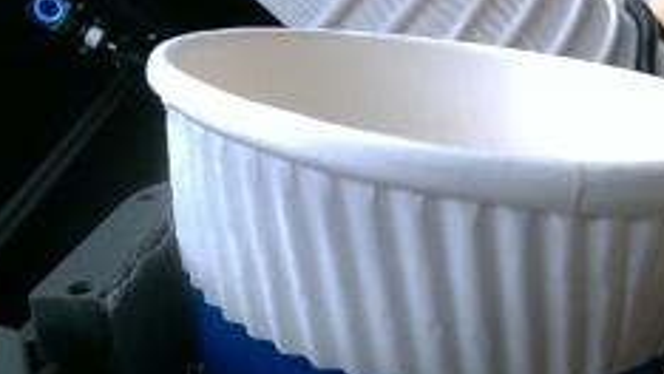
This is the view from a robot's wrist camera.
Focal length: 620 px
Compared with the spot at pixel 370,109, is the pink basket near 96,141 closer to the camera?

no pink basket visible

Find the cup and give the pixel.

455,253

